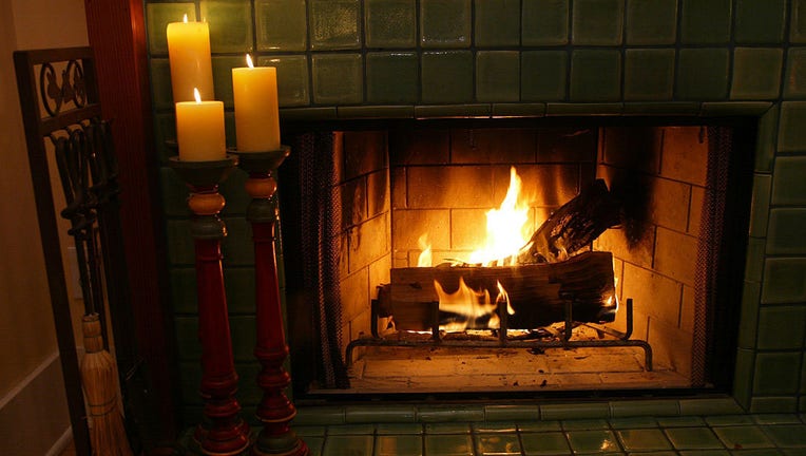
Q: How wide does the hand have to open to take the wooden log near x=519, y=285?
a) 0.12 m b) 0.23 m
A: a)
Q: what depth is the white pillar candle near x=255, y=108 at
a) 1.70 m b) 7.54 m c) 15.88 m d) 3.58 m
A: a)
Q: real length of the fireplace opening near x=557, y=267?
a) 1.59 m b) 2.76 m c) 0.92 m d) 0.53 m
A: c)
